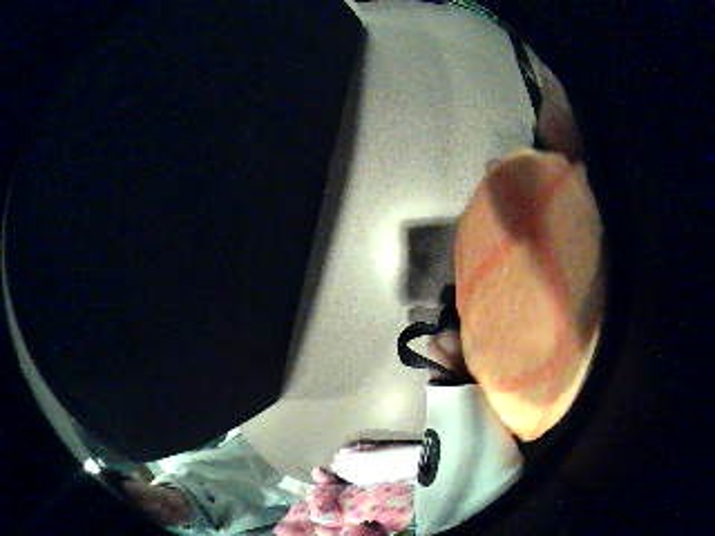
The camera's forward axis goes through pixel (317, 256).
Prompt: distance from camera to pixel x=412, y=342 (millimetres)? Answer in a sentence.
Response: The estimated depth of pixel x=412, y=342 from the camera is 75 mm.

